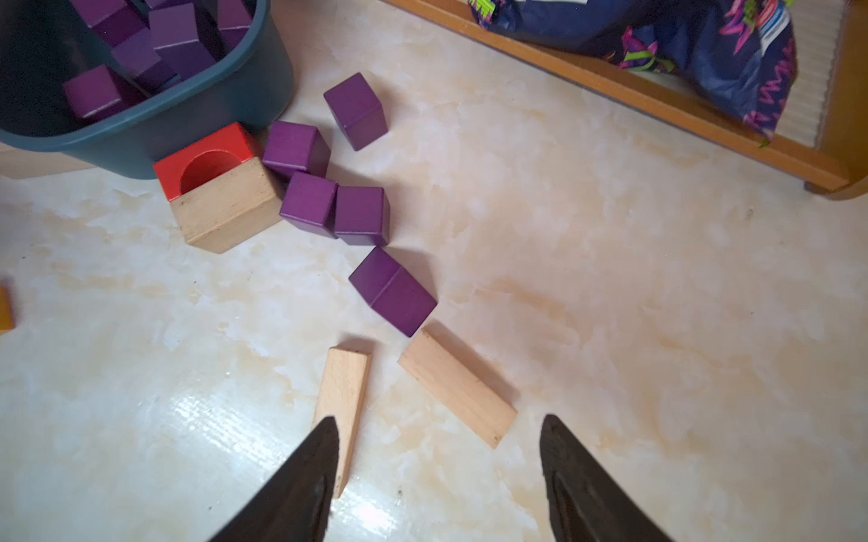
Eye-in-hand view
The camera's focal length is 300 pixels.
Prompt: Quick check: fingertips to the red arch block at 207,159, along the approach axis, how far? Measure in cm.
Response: 14.1 centimetres

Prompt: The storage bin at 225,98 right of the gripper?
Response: no

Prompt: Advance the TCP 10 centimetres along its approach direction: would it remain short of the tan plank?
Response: no

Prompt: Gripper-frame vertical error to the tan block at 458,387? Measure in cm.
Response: 5.9 centimetres down

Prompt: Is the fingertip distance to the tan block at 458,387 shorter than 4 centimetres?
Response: no

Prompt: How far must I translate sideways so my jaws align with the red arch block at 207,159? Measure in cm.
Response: 15.1 centimetres left

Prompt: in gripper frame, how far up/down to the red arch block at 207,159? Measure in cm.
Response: 5.5 centimetres up

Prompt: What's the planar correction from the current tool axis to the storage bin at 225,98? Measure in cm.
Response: 12.7 centimetres left, 8.8 centimetres up

